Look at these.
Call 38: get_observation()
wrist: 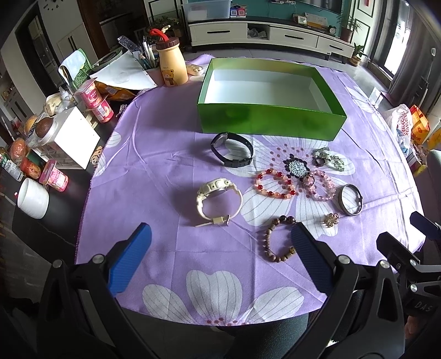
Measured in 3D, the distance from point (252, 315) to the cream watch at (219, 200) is 18 centimeters.
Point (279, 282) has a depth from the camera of 19 centimeters.
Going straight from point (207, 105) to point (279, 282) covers 29 centimeters.
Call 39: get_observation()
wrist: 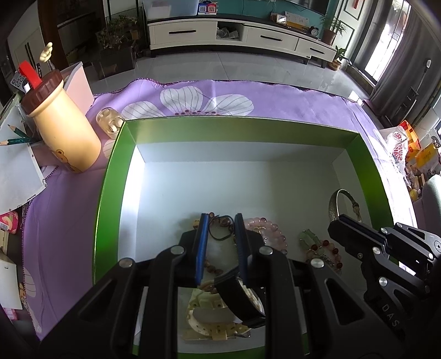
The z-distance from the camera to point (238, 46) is 128 centimeters.
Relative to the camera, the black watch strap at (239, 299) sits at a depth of 9 centimeters.
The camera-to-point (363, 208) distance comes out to 16 centimeters.
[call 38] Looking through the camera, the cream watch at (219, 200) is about 25 centimeters away.
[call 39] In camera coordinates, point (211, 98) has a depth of 27 centimeters.
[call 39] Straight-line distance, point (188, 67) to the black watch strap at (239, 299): 142 centimeters.
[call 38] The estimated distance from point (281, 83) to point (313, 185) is 30 centimeters.
